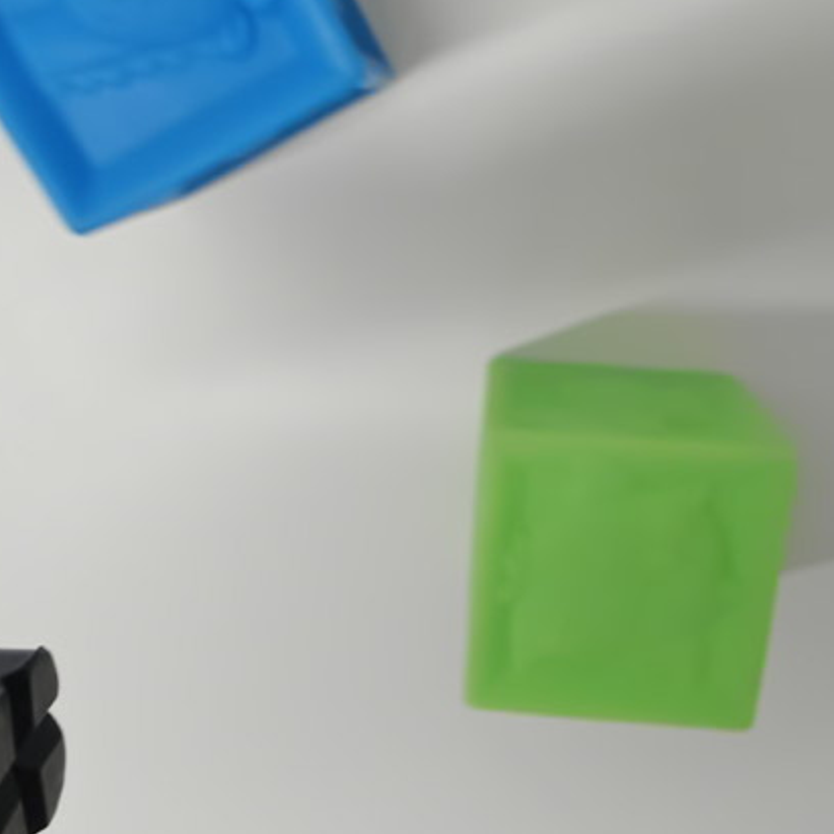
**Question:** What width must the gripper clear to close on the bright green translucent plastic cube at (x=638, y=490)?
**Answer:** 2.1 inches wide.

**Question:** how far is it the blue plastic cube at (x=145, y=53) to the bright green translucent plastic cube at (x=638, y=490)
**Answer:** 4.2 inches

